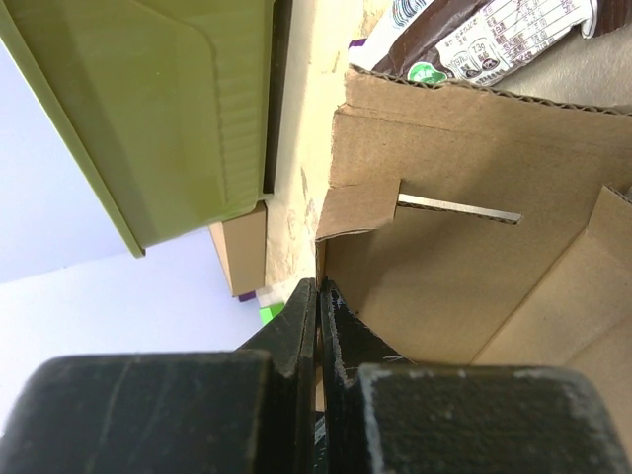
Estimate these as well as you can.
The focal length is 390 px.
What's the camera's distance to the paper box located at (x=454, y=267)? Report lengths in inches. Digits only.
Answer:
5.2
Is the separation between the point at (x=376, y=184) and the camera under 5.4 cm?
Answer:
No
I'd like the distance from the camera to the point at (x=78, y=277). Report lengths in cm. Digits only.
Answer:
88.3
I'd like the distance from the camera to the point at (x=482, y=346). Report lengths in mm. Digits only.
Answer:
171
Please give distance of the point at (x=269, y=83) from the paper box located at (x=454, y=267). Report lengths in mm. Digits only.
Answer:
280
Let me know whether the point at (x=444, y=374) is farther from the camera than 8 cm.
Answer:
No
